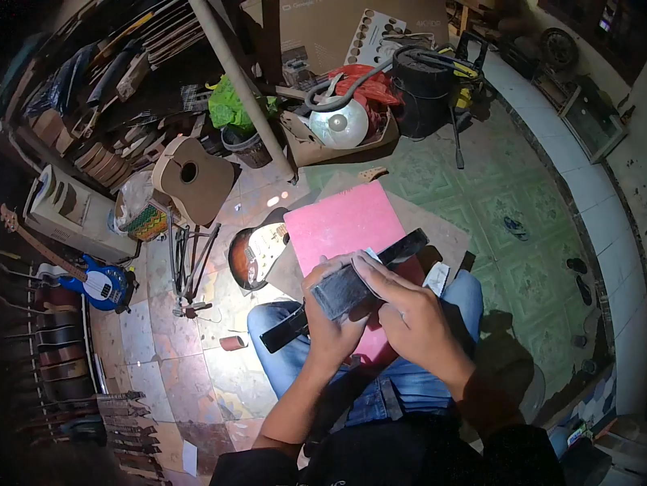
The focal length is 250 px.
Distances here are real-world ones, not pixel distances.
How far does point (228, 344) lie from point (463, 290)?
1.03 m

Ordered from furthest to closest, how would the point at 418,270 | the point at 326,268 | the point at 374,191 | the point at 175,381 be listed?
the point at 175,381
the point at 374,191
the point at 418,270
the point at 326,268

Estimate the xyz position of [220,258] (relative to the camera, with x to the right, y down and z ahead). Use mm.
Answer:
(-555, 78, 1251)

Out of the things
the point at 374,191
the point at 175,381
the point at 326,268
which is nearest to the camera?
the point at 326,268

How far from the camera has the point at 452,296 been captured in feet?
1.89

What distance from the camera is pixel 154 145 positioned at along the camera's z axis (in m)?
1.13

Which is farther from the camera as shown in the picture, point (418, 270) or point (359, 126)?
point (359, 126)

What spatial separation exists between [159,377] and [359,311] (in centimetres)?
148.4

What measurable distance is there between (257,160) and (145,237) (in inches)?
35.35

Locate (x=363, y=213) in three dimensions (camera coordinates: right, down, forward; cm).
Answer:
(12.3, -9.1, 76.3)

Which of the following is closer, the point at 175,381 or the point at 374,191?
the point at 374,191

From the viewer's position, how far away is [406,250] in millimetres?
445

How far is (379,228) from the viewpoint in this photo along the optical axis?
0.74 metres

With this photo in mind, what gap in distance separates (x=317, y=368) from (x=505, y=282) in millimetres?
1126

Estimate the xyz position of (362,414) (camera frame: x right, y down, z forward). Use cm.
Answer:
(7.6, 34.9, 41.5)

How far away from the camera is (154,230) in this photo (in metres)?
1.32

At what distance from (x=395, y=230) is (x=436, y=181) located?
66.3 centimetres

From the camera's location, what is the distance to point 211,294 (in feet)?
3.96

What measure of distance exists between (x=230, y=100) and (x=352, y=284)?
1.21m

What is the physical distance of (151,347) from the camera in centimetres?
113.9

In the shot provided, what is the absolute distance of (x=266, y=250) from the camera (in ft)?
3.84

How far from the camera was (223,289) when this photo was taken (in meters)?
1.20
